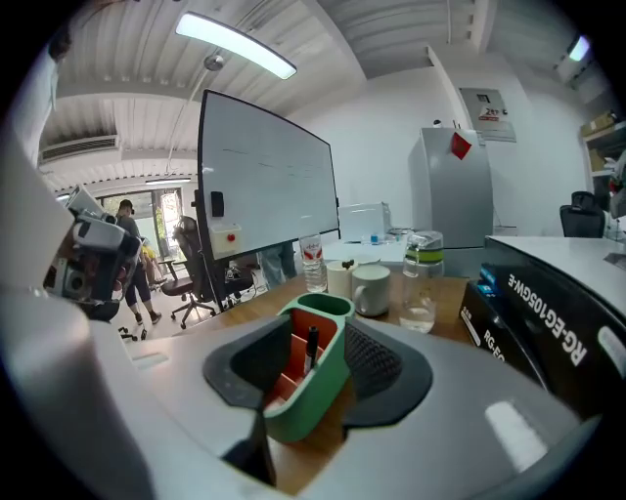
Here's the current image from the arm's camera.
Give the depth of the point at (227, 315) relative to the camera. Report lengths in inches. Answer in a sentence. The camera depth at the point at (227, 315) is 14.3 in.
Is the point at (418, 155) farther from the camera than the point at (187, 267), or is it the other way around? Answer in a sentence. Of the two, the point at (418, 155) and the point at (187, 267), the farther is the point at (187, 267).
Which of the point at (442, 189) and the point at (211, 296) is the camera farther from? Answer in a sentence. Between the point at (442, 189) and the point at (211, 296), the greater distance from the camera belongs to the point at (211, 296).
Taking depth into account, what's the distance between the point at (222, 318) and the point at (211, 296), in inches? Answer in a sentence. distance from the point at (222, 318) to the point at (211, 296) is roughly 46.8 in
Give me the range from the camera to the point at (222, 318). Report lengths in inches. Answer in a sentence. The point at (222, 318) lies at roughly 13.8 in from the camera.
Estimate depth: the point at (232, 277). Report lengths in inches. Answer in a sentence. The point at (232, 277) lies at roughly 50.9 in from the camera.
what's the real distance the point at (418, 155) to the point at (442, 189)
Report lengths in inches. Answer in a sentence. The distance of the point at (418, 155) from the point at (442, 189) is about 15.1 in.
